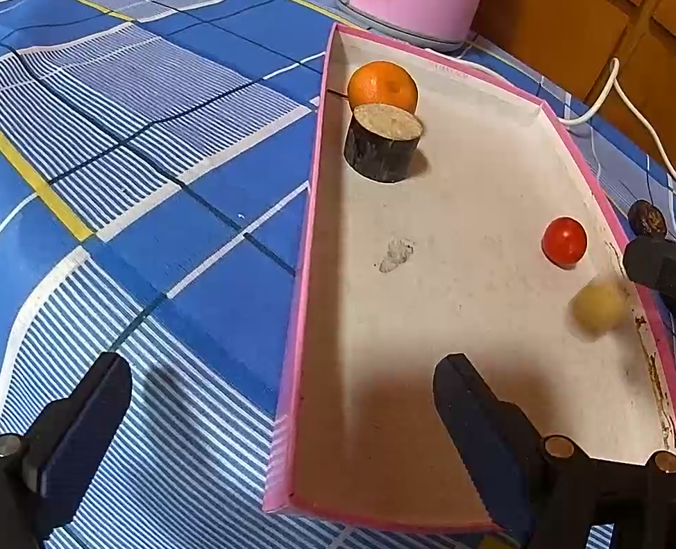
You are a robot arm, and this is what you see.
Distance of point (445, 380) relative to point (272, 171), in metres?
roughly 0.129 m
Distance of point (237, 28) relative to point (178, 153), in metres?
roughly 0.180 m
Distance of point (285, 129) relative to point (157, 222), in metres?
roughly 0.096 m
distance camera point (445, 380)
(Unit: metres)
roughly 0.112 m
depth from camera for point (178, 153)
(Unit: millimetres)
roughly 183 mm
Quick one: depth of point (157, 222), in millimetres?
roughly 157 mm
